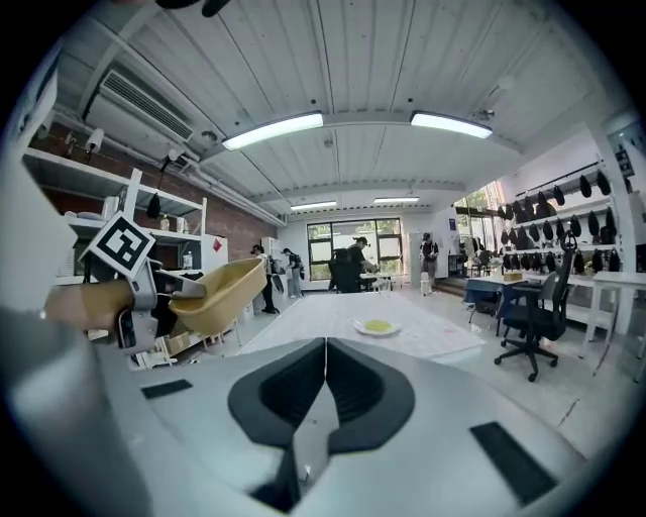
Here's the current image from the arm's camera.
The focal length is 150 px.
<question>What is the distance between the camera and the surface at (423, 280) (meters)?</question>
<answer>3.57 metres</answer>
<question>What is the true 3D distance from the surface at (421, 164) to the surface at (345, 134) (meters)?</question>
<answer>1.82 metres</answer>
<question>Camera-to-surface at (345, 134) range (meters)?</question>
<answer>1.95 metres</answer>
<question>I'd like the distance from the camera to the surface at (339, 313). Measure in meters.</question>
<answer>0.68 metres</answer>
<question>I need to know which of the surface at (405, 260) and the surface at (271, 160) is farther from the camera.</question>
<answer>the surface at (405, 260)</answer>
